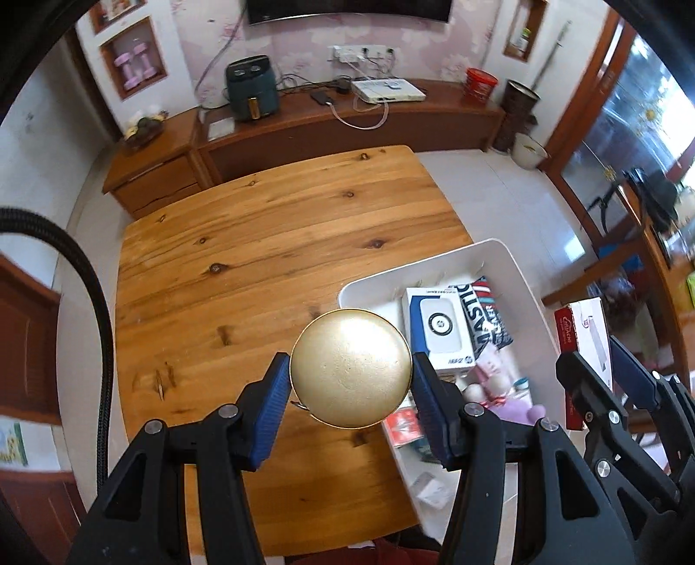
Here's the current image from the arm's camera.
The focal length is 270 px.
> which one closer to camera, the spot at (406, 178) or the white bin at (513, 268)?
white bin at (513, 268)
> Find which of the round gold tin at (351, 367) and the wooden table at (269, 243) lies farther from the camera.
wooden table
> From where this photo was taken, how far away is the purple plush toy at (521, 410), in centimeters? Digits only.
22.8
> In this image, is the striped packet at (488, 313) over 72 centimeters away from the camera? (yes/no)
No.
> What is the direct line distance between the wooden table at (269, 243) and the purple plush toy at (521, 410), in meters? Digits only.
0.417
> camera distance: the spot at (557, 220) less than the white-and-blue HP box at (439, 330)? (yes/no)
No.
